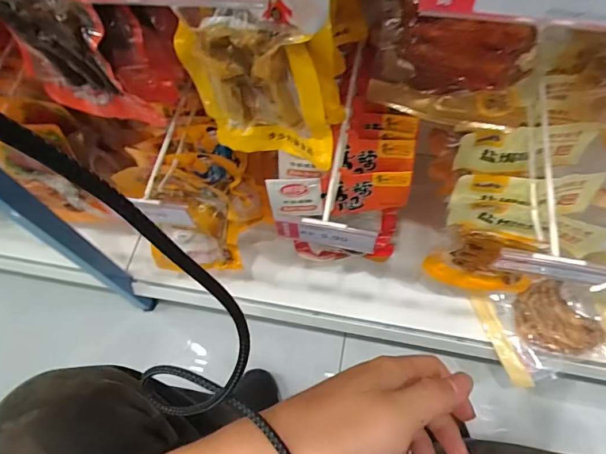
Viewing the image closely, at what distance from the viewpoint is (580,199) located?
488 mm

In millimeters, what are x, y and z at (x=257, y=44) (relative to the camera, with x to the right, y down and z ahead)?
(-34, -138, 325)

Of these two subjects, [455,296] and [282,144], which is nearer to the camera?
[282,144]

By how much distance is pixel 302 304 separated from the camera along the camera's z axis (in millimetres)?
721

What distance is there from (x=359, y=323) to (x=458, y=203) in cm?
31.9

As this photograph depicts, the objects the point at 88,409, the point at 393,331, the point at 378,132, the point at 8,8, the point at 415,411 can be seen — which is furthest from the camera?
the point at 393,331

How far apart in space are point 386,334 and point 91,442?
20.73 inches

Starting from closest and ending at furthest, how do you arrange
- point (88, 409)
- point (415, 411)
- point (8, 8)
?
1. point (415, 411)
2. point (88, 409)
3. point (8, 8)

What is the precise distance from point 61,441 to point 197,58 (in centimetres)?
29.3

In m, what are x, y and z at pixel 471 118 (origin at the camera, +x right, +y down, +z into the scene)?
(0.169, -0.108, 0.431)

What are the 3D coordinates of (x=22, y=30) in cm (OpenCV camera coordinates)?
(-24.6, -17.3, 37.7)

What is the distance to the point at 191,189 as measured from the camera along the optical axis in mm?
552

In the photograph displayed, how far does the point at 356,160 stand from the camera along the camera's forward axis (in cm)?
53.0

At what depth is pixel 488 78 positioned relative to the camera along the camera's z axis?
0.377 meters

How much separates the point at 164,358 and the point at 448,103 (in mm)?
785

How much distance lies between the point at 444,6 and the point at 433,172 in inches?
20.98

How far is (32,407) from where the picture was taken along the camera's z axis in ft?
0.965

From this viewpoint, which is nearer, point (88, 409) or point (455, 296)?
point (88, 409)

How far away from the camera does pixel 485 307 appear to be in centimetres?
68.7

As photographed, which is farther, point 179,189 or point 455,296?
point 455,296

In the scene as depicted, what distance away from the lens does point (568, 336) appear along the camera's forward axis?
0.655 meters

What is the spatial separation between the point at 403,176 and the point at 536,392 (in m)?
0.511

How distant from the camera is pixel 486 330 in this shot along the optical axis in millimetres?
675
